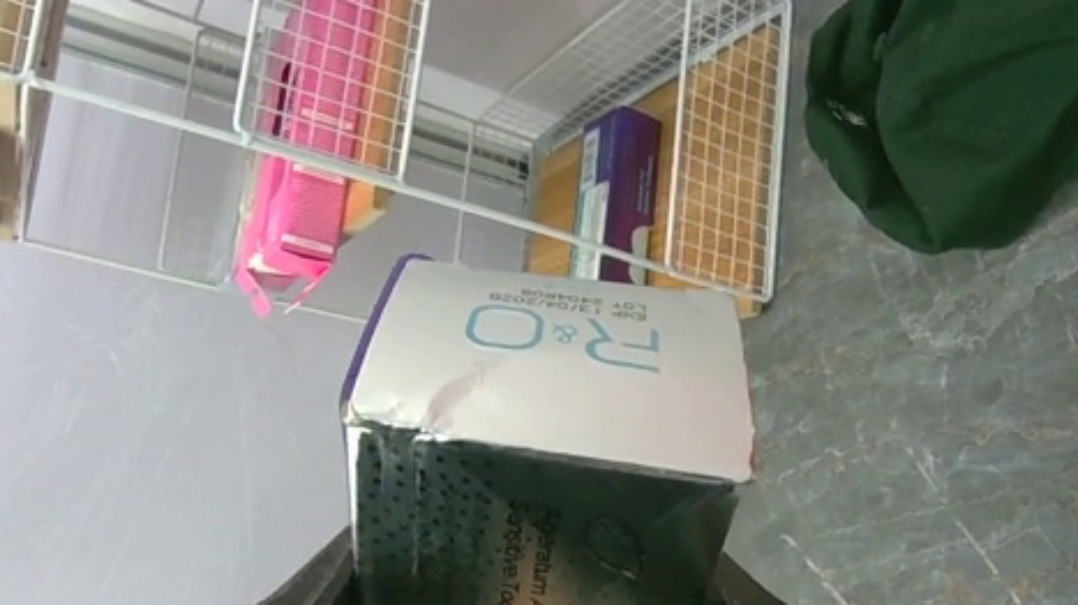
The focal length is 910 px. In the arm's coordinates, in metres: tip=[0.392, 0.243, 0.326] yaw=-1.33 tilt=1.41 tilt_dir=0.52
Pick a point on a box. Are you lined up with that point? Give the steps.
Box: pixel (548, 428)
Spot straight below the gripper: right of the image
Gap right in the image ≈ 0.044 m, ignoring height (the point only appears left of the landing spot because of the viewpoint)
Gap up in the image ≈ 0.000 m
Image right, in the arm's axes = (cos(yaw), sin(yaw)) = (cos(-1.33), sin(-1.33)) = (0.238, -0.971)
Image up, in the arm's axes = (-sin(yaw), cos(yaw)) = (0.971, 0.238)
Move = gap right × image right + gap up × image up = 0.044 × (0.238, -0.971) + 0.000 × (0.971, 0.238) = (0.010, -0.043) m
New position = tip + move = (0.392, 0.243) + (0.010, -0.043) = (0.402, 0.200) m
Distance to move = √(0.010² + (-0.043)²) = 0.044 m
Lined up (within 0.02 m)? 0.044 ≥ 0.02, so no
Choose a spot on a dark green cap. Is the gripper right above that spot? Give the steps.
Dark green cap: pixel (1060, 21)
Spot straight below the gripper: right of the image
Gap right in the image ≈ 0.003 m
Gap up in the image ≈ 0.235 m
Image right, in the arm's axes = (cos(yaw), sin(yaw)) = (cos(-1.33), sin(-1.33)) = (0.238, -0.971)
Image up, in the arm's axes = (-sin(yaw), cos(yaw)) = (0.971, 0.238)
Move = gap right × image right + gap up × image up = 0.003 × (0.238, -0.971) + 0.235 × (0.971, 0.238) = (0.229, 0.053) m
New position = tip + move = (0.392, 0.243) + (0.229, 0.053) = (0.621, 0.296) m
Distance to move = √(0.229² + 0.053²) = 0.235 m
Lined up (within 0.02 m)? 0.235 ≥ 0.02, so no
